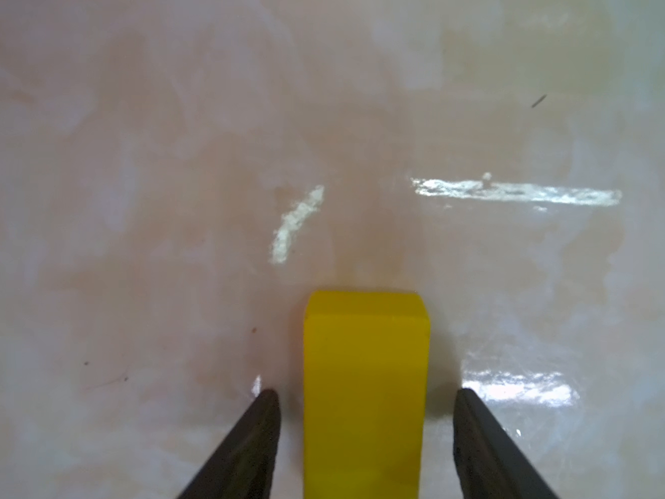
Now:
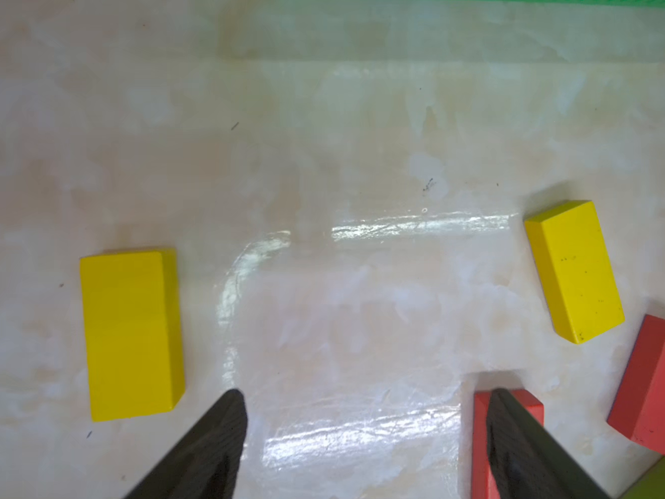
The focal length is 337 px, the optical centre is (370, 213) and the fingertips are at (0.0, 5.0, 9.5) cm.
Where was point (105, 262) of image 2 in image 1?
[352, 322]
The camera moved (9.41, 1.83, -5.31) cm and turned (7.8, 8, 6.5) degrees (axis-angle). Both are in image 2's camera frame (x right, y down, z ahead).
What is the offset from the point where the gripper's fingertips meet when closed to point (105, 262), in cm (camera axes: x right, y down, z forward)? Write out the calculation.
Match in image 1: (352, 322)
Lens distortion: small
Corrected for the turn = (352, 322) rotated by (-7.8, -8, -6.5) degrees = (318, 382)
Shift in x = 318 − 105 = 213 px
Pixels from centre = 318 − 370 = -52 px
Depth = (focal length × move right − pixels from centre × move ahead) / shift = (337 × 9.41 − (-52) × (-5.31)) / 213 = (3171.17 − 276.12) / 213 = 2895.05 / 213 = 13.6 cm
Right of the camera ≈ -10.7 cm
Down from the camera ≈ 1.8 cm
Offset = (right, down, depth) − fingertips = (-10.7, 1.8, 13.6) − (0.0, 5.0, 9.5) = (-10.7, -3.2, 4.1) cm
Is that point where the fingertips would close? no
